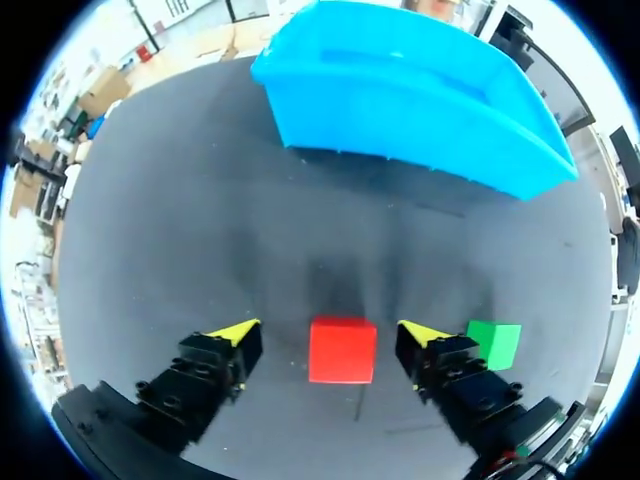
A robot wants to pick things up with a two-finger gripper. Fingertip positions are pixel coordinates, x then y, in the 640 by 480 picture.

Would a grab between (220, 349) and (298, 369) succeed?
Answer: No

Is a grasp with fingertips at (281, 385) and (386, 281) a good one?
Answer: Yes

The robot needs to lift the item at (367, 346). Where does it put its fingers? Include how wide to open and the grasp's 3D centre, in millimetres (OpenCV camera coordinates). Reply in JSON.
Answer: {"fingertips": [[291, 339], [384, 345]], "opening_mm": 52, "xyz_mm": [6, 54, 106]}

